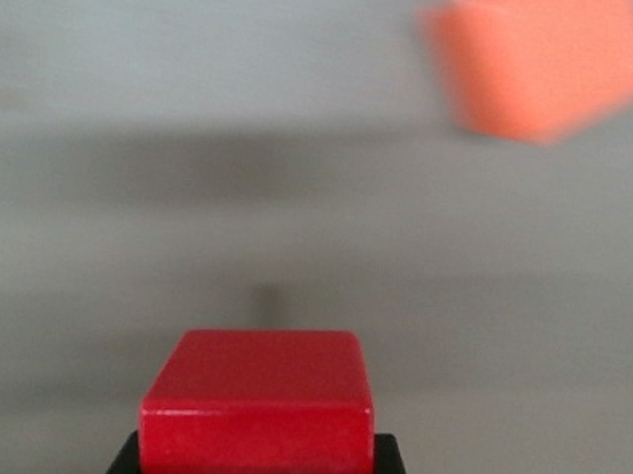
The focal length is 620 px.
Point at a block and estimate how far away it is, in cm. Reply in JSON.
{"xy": [254, 416], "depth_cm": 13.5}
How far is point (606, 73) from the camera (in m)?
0.21
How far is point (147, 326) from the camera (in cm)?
25.1
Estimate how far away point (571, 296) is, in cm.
26.8
